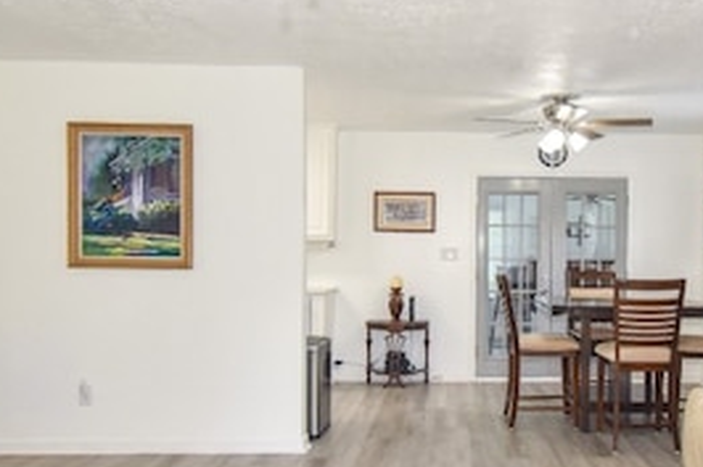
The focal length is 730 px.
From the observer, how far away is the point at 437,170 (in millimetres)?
6986

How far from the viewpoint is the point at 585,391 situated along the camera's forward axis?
488 centimetres

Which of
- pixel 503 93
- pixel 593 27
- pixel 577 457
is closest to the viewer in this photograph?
pixel 593 27

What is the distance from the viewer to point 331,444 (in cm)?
486

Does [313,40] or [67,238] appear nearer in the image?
[313,40]

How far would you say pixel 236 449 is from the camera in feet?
15.4

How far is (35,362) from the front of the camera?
4827 millimetres

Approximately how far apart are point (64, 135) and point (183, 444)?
6.66 ft

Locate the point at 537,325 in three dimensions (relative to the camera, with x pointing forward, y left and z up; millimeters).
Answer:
(6944, -1856, -908)

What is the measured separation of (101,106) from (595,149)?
4351 mm

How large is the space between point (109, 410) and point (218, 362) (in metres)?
0.72

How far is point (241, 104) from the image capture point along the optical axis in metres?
4.71

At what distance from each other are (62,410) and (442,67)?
314cm

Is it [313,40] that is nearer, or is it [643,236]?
[313,40]

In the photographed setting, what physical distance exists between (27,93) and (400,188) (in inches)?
129

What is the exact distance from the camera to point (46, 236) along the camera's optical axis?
15.9ft

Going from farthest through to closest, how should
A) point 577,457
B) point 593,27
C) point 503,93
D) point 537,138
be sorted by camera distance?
point 537,138, point 503,93, point 577,457, point 593,27

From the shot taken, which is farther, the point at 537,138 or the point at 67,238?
the point at 537,138

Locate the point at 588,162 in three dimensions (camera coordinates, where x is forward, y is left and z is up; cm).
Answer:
(683, -232, 69)

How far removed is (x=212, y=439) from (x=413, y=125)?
3302 millimetres

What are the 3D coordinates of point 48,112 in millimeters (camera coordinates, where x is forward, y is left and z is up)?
(4841, 1781, 733)

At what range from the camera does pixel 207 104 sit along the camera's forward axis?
4.74 metres

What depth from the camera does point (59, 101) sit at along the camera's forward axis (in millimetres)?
4836
